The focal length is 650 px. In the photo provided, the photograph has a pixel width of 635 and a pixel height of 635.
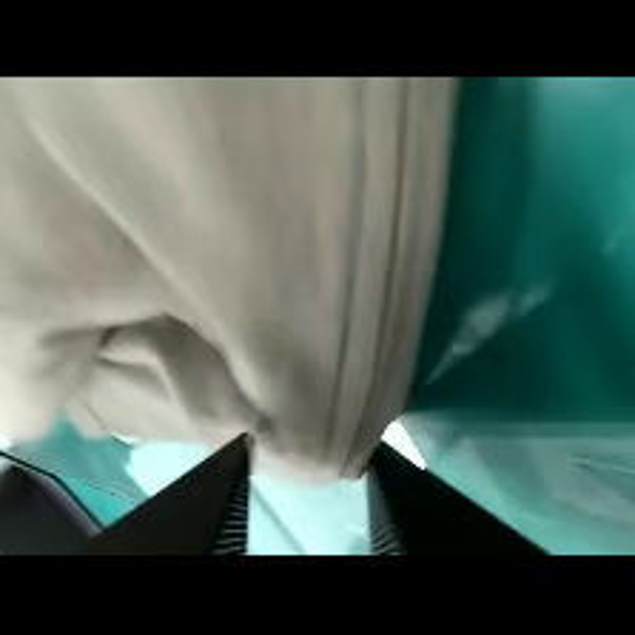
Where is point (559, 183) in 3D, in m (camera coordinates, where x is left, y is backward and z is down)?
(-0.039, -0.110, -0.021)

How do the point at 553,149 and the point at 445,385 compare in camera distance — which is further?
the point at 445,385

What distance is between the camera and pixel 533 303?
125mm

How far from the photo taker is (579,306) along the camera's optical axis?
4.73 inches

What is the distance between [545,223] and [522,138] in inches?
0.61

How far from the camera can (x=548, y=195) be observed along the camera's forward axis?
4.41 inches

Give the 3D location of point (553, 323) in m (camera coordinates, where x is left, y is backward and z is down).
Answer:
(-0.044, -0.125, 0.001)

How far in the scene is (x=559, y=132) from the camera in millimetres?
105

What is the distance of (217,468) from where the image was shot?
5.47 inches

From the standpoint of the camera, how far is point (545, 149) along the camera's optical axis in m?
0.11

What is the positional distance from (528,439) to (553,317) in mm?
34

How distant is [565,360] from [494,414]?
2.4 centimetres

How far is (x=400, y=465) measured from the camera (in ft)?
0.46

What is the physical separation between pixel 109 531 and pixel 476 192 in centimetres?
8.8

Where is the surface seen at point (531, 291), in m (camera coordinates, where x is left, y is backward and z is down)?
(-0.039, -0.124, -0.005)

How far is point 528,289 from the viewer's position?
12.4 centimetres

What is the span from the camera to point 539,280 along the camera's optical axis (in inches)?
4.79
